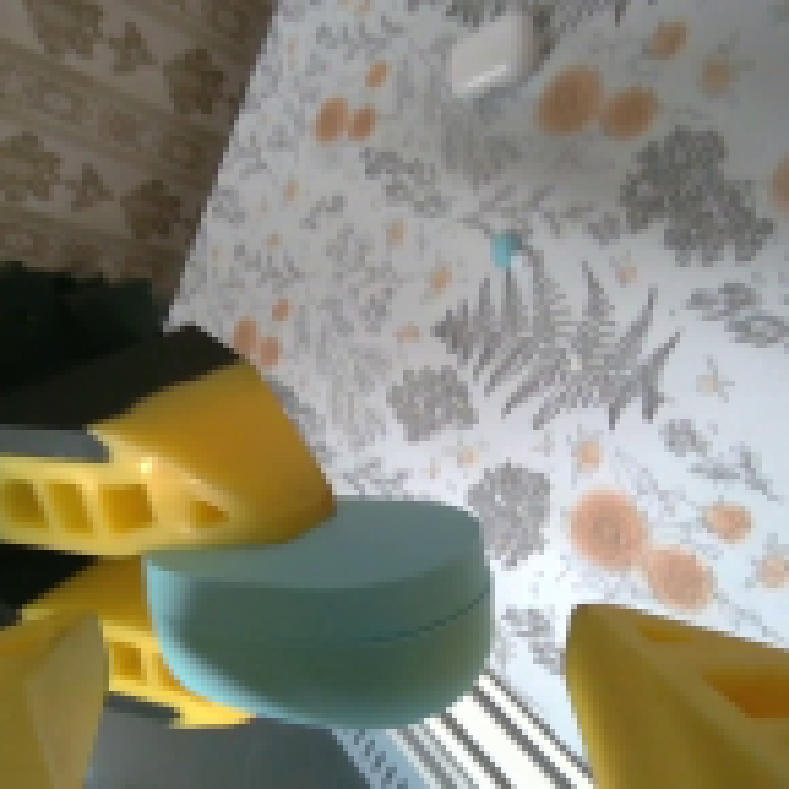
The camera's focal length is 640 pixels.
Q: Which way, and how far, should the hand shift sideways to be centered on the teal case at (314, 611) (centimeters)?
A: left by 0.3 cm
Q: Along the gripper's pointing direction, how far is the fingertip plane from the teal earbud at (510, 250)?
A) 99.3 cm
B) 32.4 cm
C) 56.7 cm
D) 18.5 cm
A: B
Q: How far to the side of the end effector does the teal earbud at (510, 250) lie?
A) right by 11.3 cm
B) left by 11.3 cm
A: A
